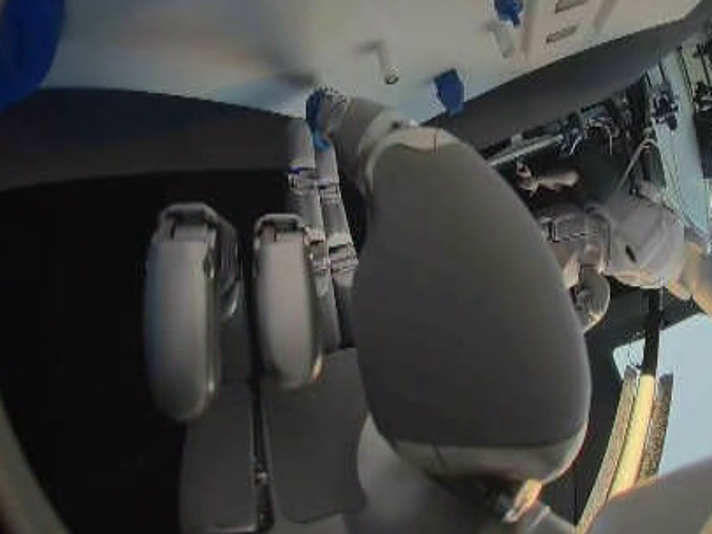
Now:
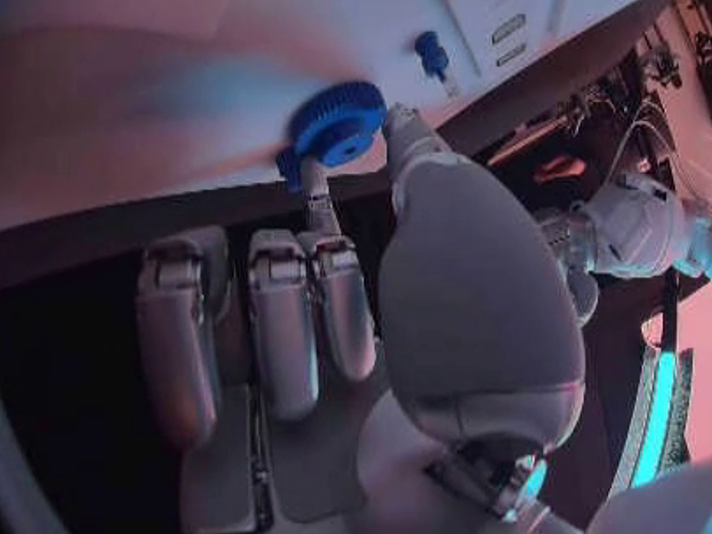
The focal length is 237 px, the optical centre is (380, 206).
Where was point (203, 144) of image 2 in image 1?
[226, 22]
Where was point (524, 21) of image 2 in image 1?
[586, 0]
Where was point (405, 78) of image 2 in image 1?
[464, 22]
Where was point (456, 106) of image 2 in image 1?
[490, 81]
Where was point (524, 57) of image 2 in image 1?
[569, 42]
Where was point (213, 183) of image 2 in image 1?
[222, 93]
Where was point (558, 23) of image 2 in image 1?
[605, 18]
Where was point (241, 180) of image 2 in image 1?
[256, 99]
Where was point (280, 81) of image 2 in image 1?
out of view
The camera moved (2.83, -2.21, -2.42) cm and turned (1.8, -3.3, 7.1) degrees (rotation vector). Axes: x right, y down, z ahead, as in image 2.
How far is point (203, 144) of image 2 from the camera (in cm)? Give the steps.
Match in image 1: (226, 22)
Lens distortion: too large to triangulate
Depth ≈ 9.9 cm
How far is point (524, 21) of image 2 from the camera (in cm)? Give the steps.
Match in image 1: (586, 0)
Lens distortion: too large to triangulate
Depth ≈ 10.9 cm
